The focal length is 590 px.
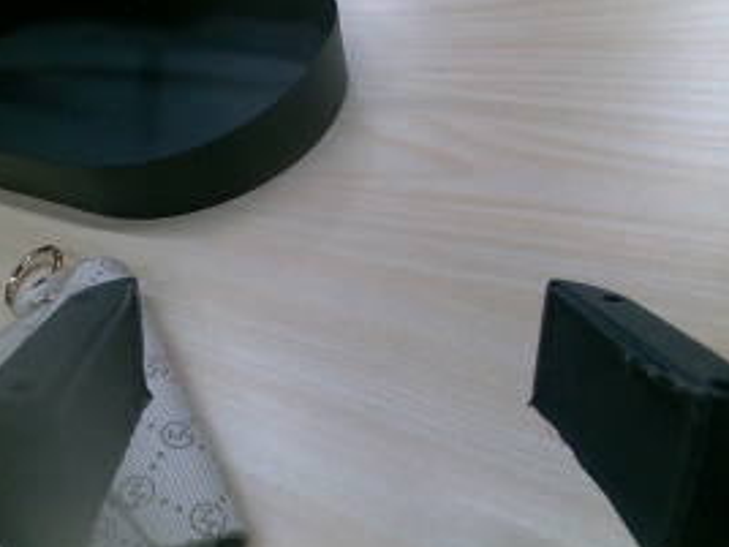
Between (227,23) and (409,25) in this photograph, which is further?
(227,23)

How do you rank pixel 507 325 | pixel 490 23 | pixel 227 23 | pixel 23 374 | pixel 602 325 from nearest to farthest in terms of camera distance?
pixel 23 374
pixel 602 325
pixel 507 325
pixel 490 23
pixel 227 23

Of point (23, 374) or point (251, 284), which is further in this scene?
point (251, 284)

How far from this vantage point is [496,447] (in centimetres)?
15.9

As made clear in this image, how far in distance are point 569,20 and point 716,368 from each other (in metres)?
0.24

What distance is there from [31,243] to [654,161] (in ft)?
0.79

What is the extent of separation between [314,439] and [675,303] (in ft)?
0.36

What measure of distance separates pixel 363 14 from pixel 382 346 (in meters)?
0.20

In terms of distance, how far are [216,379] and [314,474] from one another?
1.77 inches

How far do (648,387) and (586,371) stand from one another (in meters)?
0.01

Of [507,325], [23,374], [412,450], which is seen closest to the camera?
[23,374]

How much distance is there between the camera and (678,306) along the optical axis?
179mm

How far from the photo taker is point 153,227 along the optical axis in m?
0.23

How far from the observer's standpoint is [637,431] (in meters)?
0.08

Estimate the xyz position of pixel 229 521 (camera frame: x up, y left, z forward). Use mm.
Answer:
(-58, 32, 135)

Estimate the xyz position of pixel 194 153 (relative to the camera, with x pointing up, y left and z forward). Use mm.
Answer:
(44, 63, 211)

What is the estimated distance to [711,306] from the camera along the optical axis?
17.8 centimetres

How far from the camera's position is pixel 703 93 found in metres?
0.23

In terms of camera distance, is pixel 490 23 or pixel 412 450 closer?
pixel 412 450

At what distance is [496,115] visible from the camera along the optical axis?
241 mm

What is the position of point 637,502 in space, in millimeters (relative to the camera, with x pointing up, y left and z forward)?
(-29, -35, 81)

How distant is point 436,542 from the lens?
5.76 inches

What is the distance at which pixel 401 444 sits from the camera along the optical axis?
0.16 m
